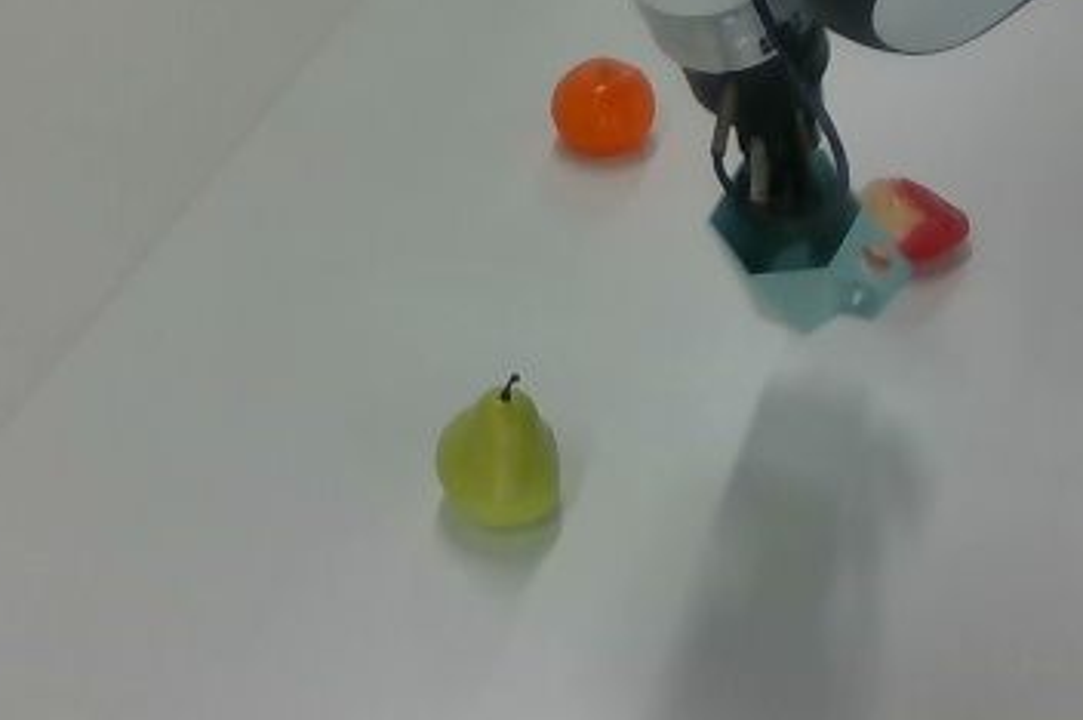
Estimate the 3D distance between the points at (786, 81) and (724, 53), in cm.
5.2
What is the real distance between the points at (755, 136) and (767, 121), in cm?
1.5
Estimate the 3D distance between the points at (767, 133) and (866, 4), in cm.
20.8
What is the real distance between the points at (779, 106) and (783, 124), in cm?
3.3
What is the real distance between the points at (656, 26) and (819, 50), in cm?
9.6
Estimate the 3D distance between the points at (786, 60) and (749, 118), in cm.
4.4
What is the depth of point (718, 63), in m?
0.92
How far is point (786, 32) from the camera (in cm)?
90.0
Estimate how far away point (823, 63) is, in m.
0.96
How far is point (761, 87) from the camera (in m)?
0.94
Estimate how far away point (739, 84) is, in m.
0.94
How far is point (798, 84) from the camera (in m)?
0.95
